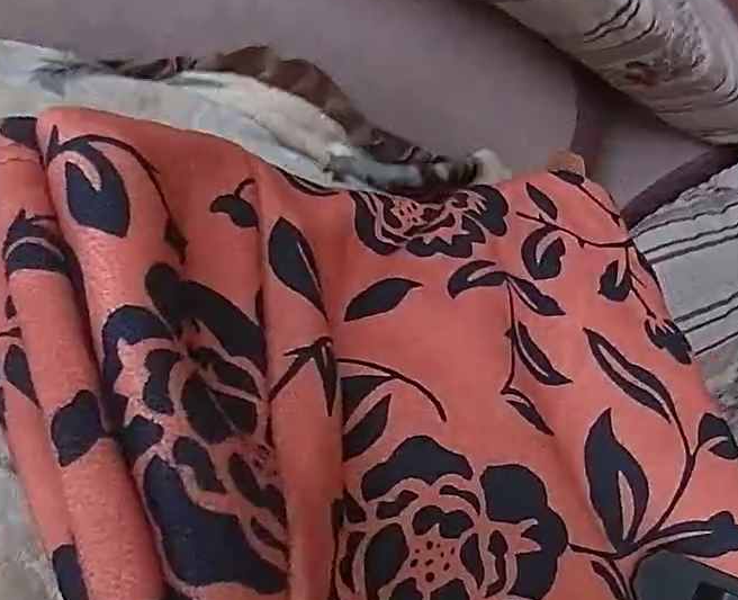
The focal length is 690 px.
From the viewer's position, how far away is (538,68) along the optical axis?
2.442 ft

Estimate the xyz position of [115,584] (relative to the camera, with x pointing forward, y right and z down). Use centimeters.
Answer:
(8.1, -3.3, 3.7)

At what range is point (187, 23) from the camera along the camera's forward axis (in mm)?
524

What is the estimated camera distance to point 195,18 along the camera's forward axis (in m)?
0.526

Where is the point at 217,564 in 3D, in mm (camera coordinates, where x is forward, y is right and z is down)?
(87, -20, 36)

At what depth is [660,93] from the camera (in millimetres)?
755

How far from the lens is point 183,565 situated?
85 millimetres

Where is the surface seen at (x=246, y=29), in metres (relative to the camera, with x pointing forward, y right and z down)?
(0.555, -0.092, -0.234)

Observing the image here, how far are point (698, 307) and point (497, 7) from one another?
0.380 m

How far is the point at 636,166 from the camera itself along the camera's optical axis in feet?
2.899

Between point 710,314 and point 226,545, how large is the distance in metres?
0.736

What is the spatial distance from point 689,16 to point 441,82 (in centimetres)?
32.0

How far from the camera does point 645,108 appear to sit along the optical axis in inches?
32.23

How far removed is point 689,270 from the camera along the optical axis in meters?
0.755

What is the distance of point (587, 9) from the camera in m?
0.610
